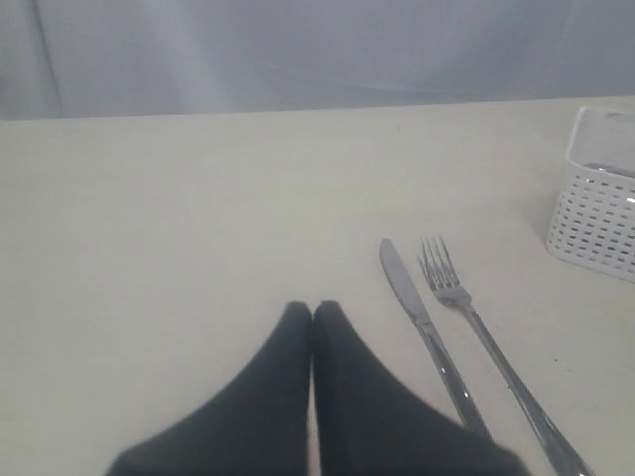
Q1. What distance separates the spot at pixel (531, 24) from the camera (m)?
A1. Approximately 0.796 metres.

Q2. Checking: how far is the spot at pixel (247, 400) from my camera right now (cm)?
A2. 7.2 centimetres, roughly.

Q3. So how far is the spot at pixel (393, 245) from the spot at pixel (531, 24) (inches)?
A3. Best guess: 22.6 inches.

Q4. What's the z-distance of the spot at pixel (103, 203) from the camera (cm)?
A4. Somewhere near 48.3 centimetres.

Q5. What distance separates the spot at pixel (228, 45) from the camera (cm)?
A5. Looks like 78.9 centimetres.

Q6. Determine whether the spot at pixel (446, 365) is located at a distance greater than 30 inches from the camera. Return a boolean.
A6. False

